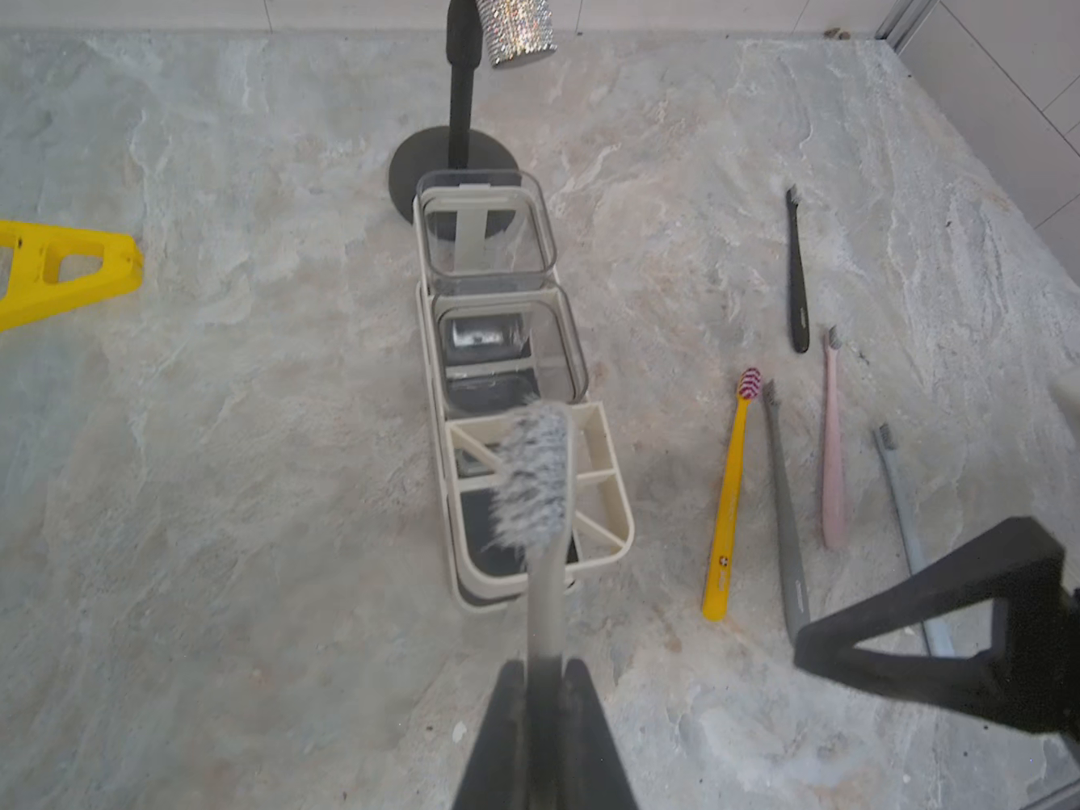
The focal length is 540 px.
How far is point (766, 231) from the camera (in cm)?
50.1
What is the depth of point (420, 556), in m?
0.33
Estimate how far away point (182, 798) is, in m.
0.26
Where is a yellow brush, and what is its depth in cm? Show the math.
Pixel: (719, 576)
Edge pixels: (712, 620), (751, 367)
Size in the image = √((751 − 712)² + (620 − 367)²) = 256 px
True size ≈ 17.2 cm
Depth = focal length × true size / size in the image = 540 × 17.2 / 256 = 36.3 cm
